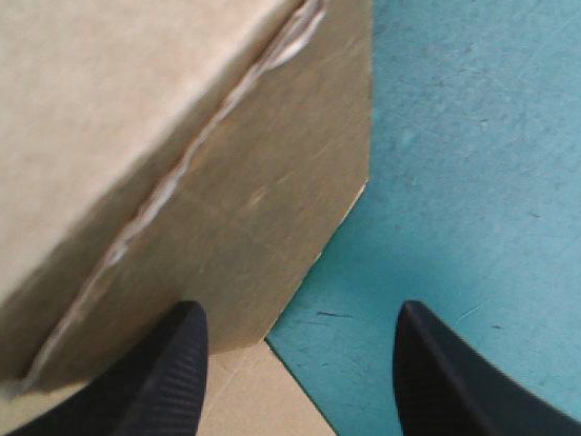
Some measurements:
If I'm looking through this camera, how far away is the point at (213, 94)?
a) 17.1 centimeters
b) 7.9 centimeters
b)

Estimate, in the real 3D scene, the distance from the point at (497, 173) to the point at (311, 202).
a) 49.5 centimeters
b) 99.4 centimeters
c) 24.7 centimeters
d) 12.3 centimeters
d)

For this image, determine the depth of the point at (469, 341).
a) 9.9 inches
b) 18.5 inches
a)

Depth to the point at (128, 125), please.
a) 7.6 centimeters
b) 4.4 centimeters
a)

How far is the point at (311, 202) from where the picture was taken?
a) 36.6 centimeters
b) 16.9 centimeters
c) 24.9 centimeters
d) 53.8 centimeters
b)

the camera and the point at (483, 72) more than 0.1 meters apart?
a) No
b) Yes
b)

